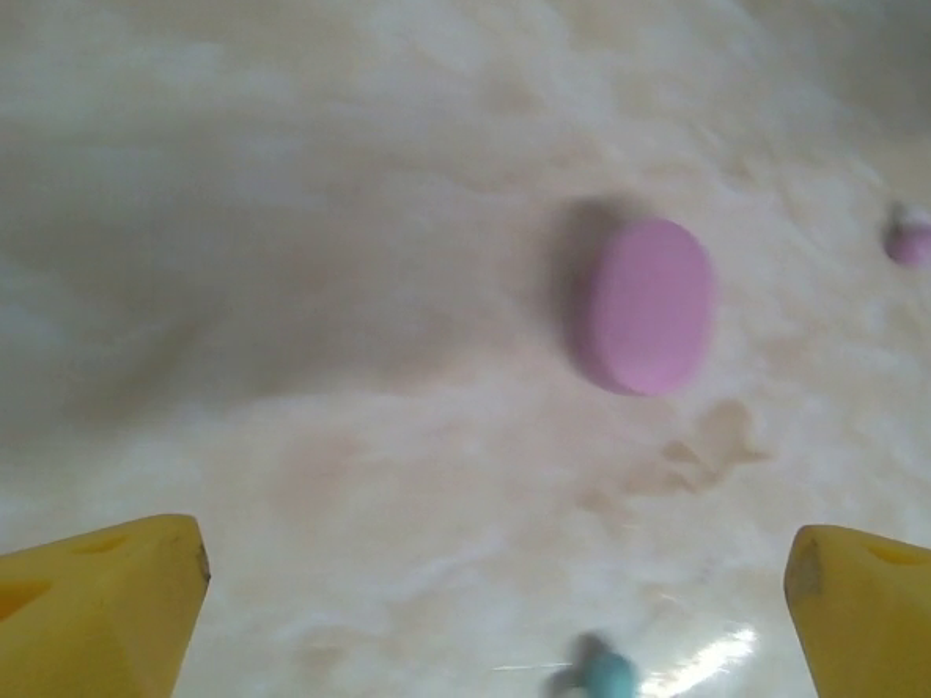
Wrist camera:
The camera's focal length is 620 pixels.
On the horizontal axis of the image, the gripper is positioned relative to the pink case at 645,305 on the left.
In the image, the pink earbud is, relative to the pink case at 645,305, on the right.
